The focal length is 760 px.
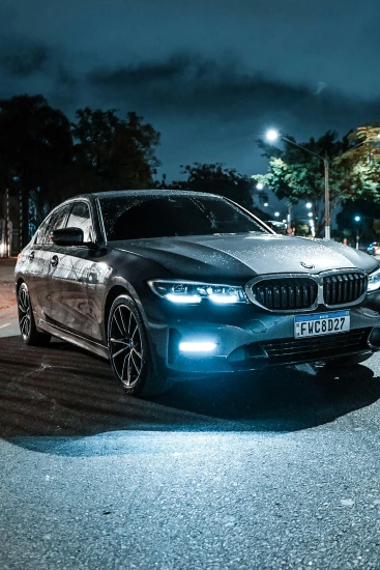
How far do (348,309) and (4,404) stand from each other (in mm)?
2613

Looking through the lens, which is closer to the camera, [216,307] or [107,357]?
[216,307]

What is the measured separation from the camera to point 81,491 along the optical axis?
3643 mm

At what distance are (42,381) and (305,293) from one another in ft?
7.91

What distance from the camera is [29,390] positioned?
20.0ft

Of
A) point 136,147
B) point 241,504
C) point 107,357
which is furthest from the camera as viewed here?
point 136,147

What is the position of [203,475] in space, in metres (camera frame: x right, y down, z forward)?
(0.07, 0.96, 3.85)

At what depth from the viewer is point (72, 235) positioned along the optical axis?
21.1 ft

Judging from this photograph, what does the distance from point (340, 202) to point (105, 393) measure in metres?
42.0

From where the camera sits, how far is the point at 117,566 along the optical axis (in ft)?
9.08

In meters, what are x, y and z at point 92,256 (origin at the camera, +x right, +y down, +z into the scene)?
(-0.81, -0.24, 6.43)

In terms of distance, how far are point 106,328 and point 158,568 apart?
135 inches

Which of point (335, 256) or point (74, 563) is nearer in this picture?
point (74, 563)

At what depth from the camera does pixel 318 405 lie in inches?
210

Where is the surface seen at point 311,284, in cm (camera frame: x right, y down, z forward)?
(86, 0, 543)

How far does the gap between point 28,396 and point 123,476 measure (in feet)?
7.17

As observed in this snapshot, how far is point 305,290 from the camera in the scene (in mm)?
5400

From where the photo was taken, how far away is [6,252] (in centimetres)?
3706

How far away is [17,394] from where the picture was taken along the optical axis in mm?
5957

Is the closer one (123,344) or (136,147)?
(123,344)

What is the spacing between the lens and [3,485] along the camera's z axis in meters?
3.75

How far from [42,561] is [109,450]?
1.53 m

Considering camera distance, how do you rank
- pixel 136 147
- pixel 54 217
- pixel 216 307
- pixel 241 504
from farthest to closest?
1. pixel 136 147
2. pixel 54 217
3. pixel 216 307
4. pixel 241 504
